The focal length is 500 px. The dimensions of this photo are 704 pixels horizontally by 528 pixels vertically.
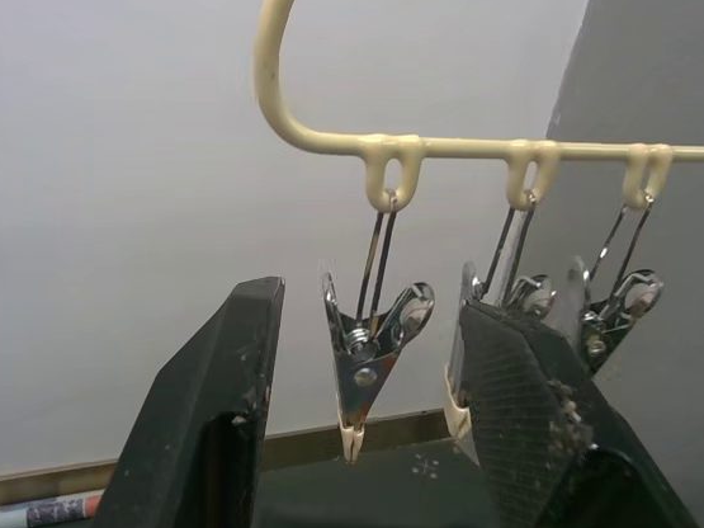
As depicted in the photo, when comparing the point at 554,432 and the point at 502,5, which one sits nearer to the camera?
the point at 554,432

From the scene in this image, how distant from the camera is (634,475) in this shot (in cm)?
6.2

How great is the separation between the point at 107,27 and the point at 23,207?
0.751 ft

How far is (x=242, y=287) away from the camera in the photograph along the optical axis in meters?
0.090

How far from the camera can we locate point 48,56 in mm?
514

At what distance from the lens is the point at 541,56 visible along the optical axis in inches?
28.94

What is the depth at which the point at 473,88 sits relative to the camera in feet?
2.348

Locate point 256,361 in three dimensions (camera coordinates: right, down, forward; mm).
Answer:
(-14, 14, 71)

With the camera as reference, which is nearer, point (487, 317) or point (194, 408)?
point (194, 408)

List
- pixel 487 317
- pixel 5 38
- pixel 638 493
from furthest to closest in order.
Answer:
pixel 5 38
pixel 487 317
pixel 638 493

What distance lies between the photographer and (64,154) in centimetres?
56.2

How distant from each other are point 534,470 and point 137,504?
5.4 centimetres

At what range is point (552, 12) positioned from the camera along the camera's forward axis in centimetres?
71.0

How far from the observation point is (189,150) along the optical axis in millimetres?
607

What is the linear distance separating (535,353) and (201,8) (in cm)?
58.2

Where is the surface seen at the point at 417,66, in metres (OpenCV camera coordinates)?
(0.087, -0.262, 0.671)

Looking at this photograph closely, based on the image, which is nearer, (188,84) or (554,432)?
(554,432)

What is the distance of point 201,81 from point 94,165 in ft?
0.525

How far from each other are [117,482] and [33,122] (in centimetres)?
60.3

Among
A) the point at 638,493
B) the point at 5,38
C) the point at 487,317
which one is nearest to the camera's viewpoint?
the point at 638,493

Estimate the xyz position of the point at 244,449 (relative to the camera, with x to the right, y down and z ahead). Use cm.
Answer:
(-1.4, 2.5, 6.5)

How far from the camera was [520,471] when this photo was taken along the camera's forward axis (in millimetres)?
75

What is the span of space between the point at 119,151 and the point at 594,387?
0.615 m
